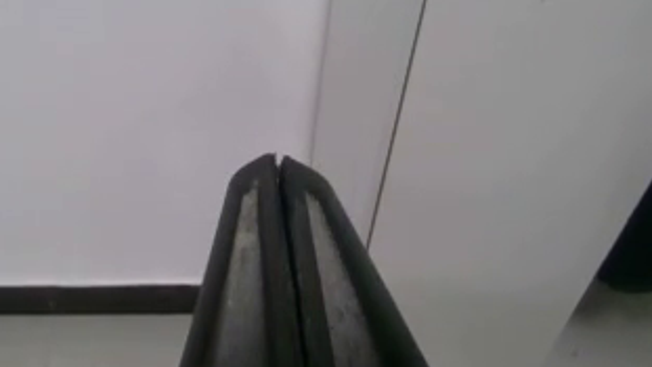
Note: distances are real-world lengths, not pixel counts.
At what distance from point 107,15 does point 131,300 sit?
0.520 metres

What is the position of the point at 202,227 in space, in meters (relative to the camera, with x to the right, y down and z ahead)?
(-0.193, 0.067, 1.027)

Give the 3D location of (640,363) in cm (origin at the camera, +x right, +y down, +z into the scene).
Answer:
(46.0, 26.9, 107.7)

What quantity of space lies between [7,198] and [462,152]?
66.6cm

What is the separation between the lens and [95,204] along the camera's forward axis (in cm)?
97.7

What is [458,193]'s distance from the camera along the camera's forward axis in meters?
0.659

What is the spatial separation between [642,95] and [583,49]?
0.083m

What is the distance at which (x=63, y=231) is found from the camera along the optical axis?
100.1 cm

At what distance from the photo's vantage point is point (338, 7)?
77.2cm

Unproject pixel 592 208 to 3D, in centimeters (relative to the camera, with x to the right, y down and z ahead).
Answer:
(25.5, 2.5, 70.8)

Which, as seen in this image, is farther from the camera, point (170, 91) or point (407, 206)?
point (170, 91)

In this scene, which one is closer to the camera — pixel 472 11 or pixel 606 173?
pixel 472 11

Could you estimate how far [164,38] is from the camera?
82.4 cm

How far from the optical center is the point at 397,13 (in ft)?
1.847

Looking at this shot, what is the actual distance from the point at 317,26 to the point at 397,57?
0.305m

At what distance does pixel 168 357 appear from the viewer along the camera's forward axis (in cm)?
106.6

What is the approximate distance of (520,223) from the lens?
2.312ft

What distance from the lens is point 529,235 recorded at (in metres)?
0.720

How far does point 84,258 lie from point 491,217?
2.165 feet

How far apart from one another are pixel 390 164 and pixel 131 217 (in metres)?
0.530

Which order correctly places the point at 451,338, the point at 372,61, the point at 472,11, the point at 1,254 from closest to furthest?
the point at 472,11
the point at 372,61
the point at 451,338
the point at 1,254

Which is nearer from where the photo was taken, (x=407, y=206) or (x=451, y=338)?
(x=407, y=206)

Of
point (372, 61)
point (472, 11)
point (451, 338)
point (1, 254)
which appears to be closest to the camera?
point (472, 11)
